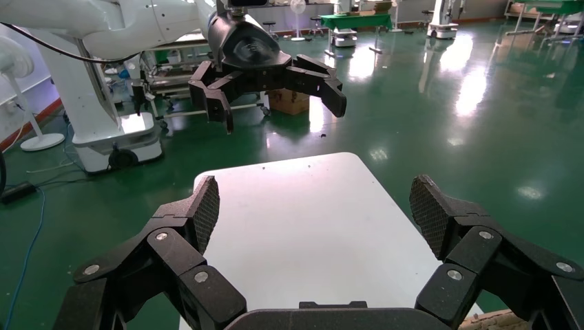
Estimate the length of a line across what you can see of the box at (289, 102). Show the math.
Physical size: about 43.4 cm
Edges: (269, 97), (308, 107)
Size in pixels = sqrt((308 - 269)^2 + (107 - 97)^2) = 40 px
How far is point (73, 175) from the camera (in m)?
2.148
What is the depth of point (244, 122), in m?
2.847
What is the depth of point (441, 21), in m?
5.702
